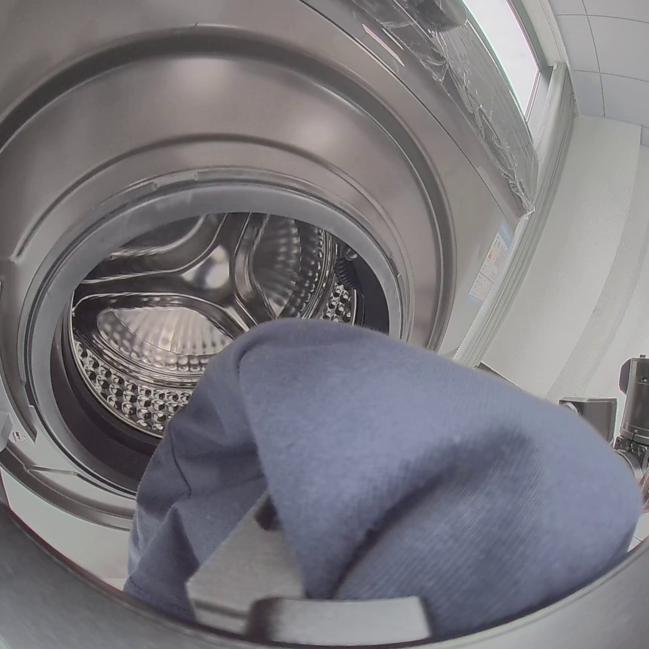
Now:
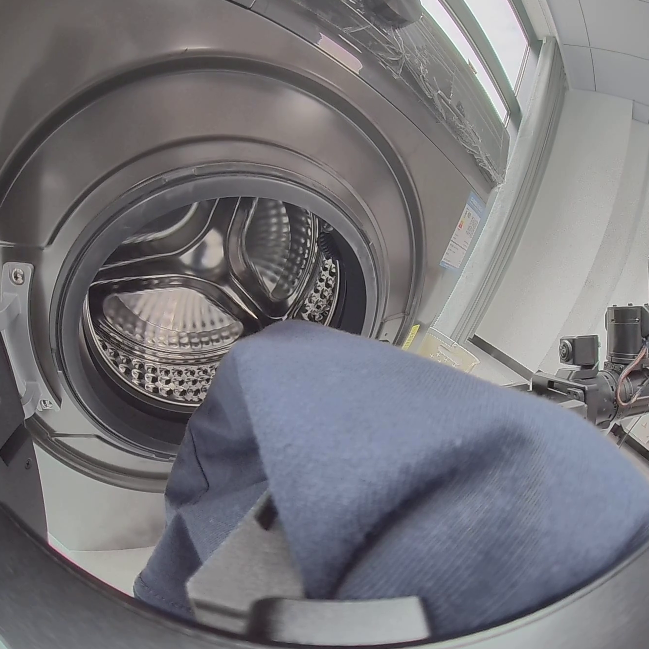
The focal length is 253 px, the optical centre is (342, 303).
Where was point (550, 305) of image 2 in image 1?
[560, 334]
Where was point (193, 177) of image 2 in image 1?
[194, 183]
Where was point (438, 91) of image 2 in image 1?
[480, 105]
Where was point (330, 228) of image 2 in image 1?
[354, 255]
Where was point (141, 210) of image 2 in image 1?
[126, 220]
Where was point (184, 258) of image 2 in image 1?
[187, 276]
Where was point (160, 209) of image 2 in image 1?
[151, 221]
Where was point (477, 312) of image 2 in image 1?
[485, 340]
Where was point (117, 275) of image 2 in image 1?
[115, 289]
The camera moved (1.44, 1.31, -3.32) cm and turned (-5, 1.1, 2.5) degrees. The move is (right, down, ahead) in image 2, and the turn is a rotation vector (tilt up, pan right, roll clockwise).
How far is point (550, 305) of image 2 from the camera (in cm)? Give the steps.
Match in image 1: (560, 334)
Lens distortion: too large to triangulate
Depth ≈ 178.6 cm
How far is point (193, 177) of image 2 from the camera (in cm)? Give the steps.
Match in image 1: (194, 183)
Lens distortion: too large to triangulate
Depth ≈ 13.3 cm
